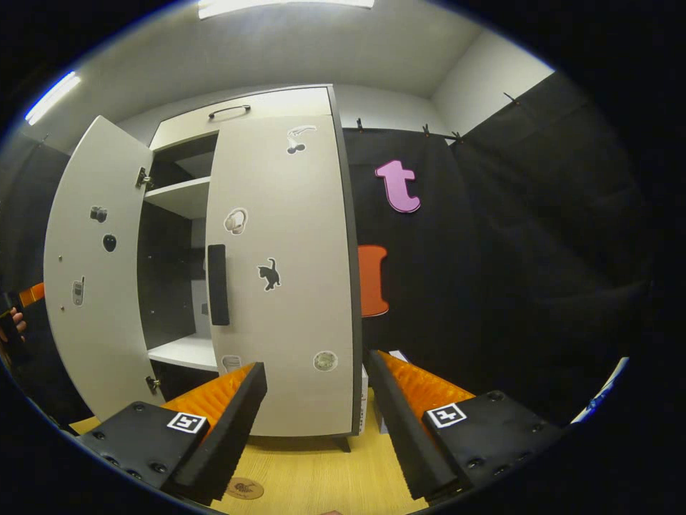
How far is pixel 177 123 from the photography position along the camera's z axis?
0.426 metres

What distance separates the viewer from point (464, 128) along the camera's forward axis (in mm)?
1216

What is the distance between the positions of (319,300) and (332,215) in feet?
0.543

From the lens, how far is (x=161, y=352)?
16.05 inches

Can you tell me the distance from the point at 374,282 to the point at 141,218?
0.823m

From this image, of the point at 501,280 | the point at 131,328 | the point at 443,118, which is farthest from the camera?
the point at 443,118

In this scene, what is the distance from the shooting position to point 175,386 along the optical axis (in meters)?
0.454

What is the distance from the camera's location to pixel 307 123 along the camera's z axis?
41.9 centimetres

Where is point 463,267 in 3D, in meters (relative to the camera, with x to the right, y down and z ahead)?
(0.532, 0.044, 0.909)

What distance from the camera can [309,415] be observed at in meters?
0.345

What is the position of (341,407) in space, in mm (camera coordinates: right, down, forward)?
(9, 324, 354)

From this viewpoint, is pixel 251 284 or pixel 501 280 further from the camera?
pixel 501 280

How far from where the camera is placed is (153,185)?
1.457 ft

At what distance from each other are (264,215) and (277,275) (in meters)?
0.122

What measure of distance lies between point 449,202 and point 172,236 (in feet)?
3.630

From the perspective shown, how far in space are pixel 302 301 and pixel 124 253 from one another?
44.6 centimetres

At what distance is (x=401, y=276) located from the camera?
0.895 m

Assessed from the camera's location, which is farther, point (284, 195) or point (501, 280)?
point (501, 280)

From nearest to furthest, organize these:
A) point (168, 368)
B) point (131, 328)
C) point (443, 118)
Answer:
1. point (131, 328)
2. point (168, 368)
3. point (443, 118)

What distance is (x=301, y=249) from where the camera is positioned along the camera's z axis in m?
0.380

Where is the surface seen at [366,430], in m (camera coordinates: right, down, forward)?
(0.111, 0.657, 0.567)

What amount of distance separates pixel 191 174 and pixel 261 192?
482mm

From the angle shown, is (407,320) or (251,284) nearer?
(251,284)
